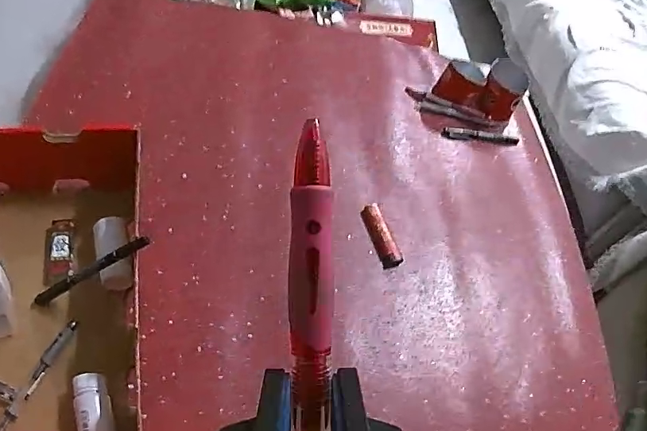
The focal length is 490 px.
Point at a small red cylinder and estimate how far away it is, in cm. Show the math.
Position in the image: (381, 235)
Edges: (365, 205), (395, 266)
Apparent size = √((395 − 365)² + (266 − 205)²) = 68 px
Real size ≈ 8.3 cm
Depth = focal length × real size / apparent size = 490 × 8.3 / 68 = 59.8 cm
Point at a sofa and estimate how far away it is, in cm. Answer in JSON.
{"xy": [637, 36], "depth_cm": 138.5}
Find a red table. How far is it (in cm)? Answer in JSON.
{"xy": [478, 324], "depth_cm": 55.2}
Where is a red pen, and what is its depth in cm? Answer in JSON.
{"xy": [310, 245], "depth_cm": 11.3}
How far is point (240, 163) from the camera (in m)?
0.583
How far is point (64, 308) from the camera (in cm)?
43.5
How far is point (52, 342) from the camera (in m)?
0.415
